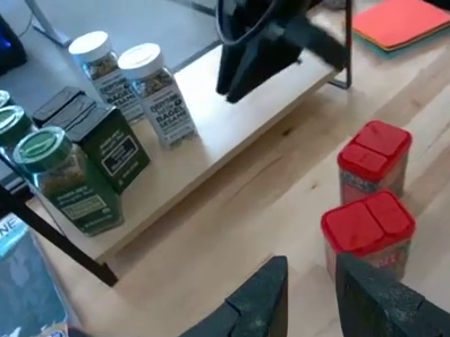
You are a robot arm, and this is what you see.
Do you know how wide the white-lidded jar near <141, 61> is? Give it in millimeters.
44 millimetres.
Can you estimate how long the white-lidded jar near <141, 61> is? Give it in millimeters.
110 millimetres.
